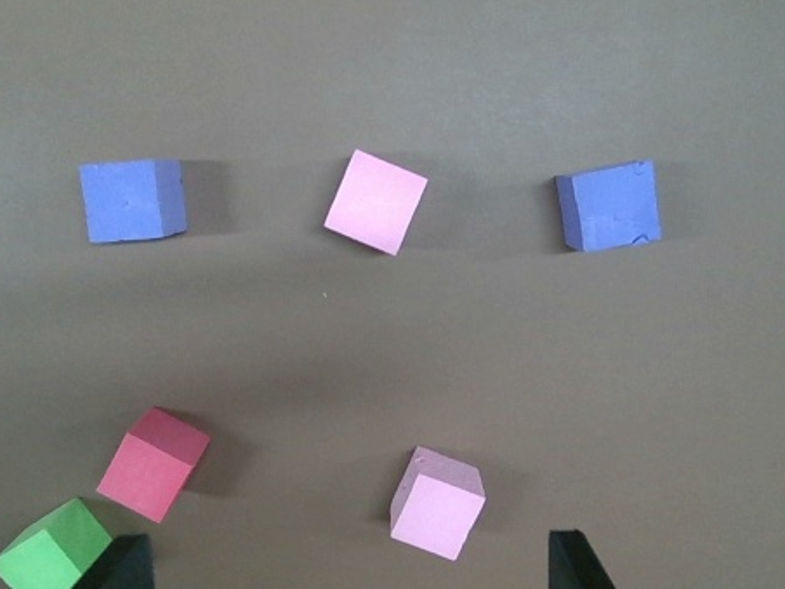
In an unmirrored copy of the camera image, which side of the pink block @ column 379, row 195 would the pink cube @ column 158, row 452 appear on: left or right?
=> Left
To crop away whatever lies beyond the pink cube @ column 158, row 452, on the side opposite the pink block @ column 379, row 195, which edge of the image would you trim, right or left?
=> Left
